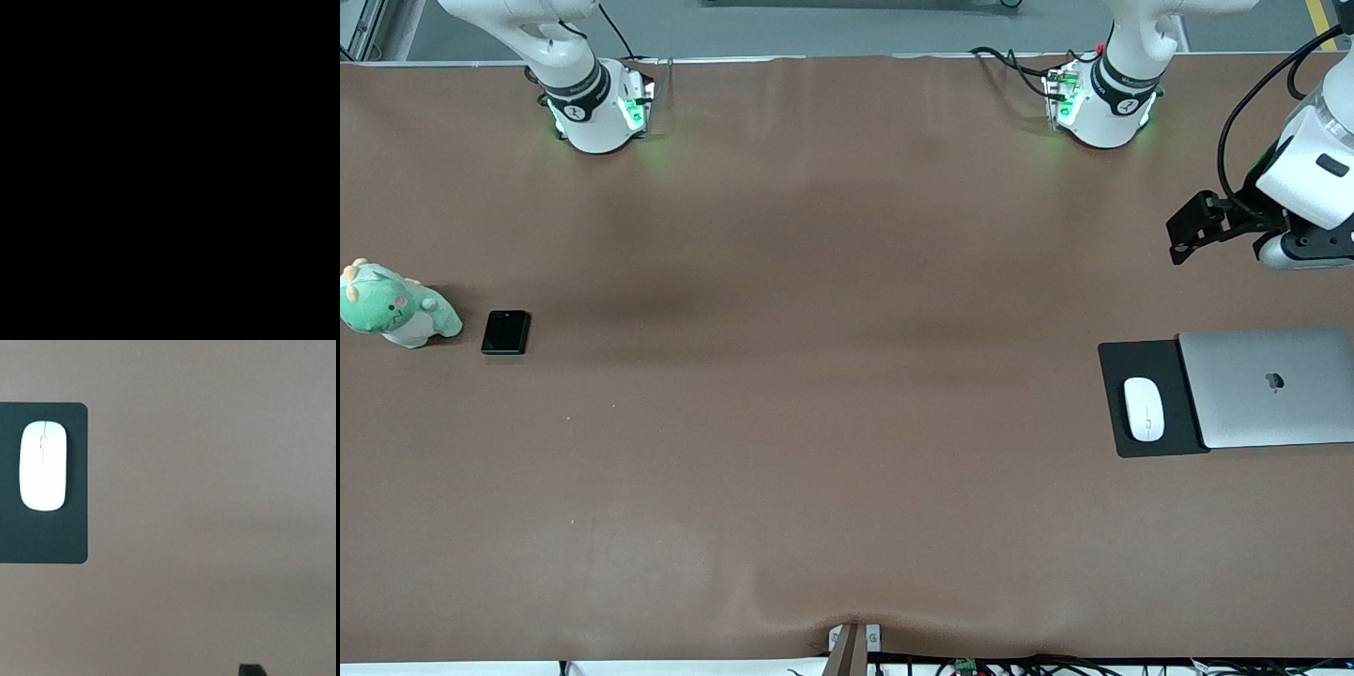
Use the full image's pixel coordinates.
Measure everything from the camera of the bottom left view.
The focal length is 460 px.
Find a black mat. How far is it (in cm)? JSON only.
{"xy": [33, 539], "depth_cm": 60.0}
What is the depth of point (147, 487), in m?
0.593
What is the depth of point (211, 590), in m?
0.608
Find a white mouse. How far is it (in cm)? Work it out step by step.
Pixel: (43, 466)
Endpoints: (43, 421), (43, 510)
Apparent span = 510 - 421 = 89 px
Real span ~ 11.3 cm
Distance from the camera = focal length * real span / apparent span = 460 * 11.3 / 89 = 58.4 cm
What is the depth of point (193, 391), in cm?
57.9
